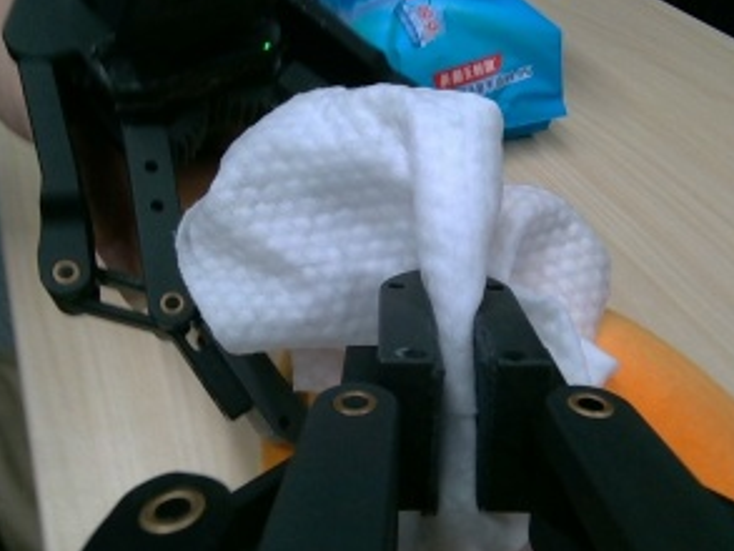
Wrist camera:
Estimate the true distance between the white wipe at x=356, y=211 and the spot at x=544, y=389.
~4.7 centimetres.
Tell me how far into the scene the spot at x=544, y=86 sits, measured from the camera.
~33.1 centimetres.
the camera and the spot at x=271, y=401 more than 8 centimetres apart?
Yes.
I'd like to know the distance between the spot at x=384, y=261 and the spot at x=18, y=189.
~27.8 centimetres.
Is the spot at x=106, y=11 located more distant from the camera compared to the white wipe at x=356, y=211?
Yes.
How distant is the spot at x=544, y=86 from the spot at x=196, y=311?
~28.8 centimetres.
If you stretched a string from the spot at x=271, y=401 straight to the spot at x=106, y=11, how long would it be?
~10.2 centimetres.
